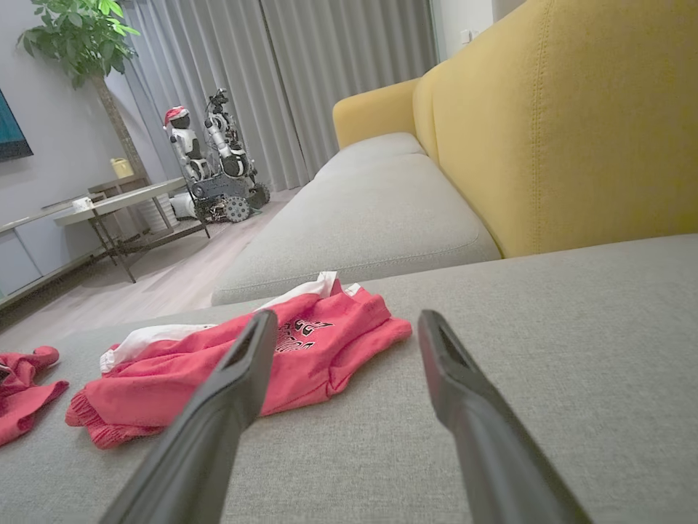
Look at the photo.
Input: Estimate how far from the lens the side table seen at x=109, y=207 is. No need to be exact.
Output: approx. 196 cm
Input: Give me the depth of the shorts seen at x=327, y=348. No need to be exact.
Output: approx. 27 cm
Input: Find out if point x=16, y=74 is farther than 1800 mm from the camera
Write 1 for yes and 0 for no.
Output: 1
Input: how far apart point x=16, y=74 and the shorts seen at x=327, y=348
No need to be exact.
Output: approx. 344 cm
